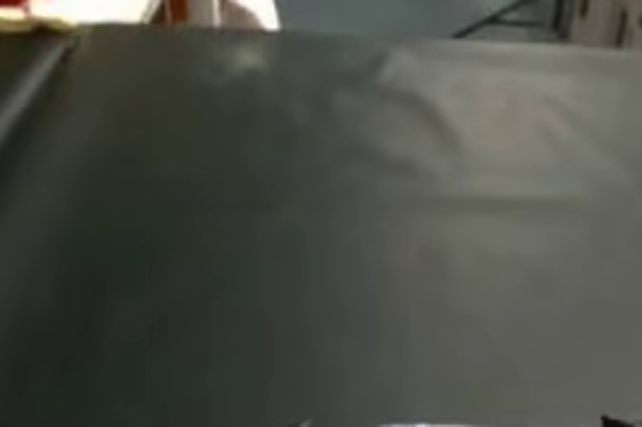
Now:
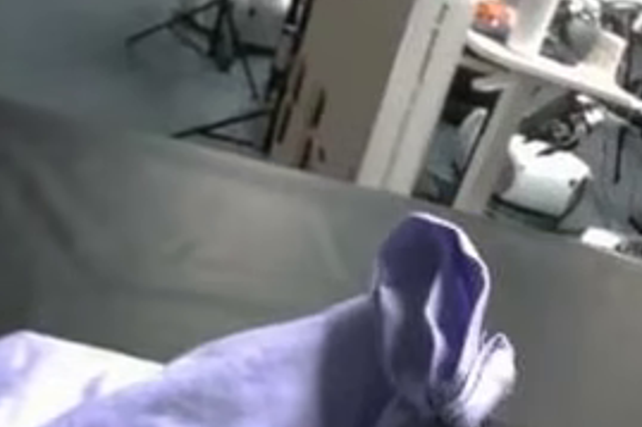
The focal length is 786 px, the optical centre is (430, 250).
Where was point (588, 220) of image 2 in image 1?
out of view
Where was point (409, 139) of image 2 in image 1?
out of view
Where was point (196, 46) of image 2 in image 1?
out of view
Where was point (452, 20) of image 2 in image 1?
out of view
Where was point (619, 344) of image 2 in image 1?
out of view
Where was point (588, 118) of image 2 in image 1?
out of view
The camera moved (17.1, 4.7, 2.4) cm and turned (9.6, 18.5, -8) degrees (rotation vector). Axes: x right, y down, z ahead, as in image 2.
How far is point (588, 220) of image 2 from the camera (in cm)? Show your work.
In image 1: out of view, so can't triangulate
Depth: about 329.8 cm
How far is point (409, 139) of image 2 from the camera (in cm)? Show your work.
In image 1: out of view, so can't triangulate
Depth: about 141.1 cm
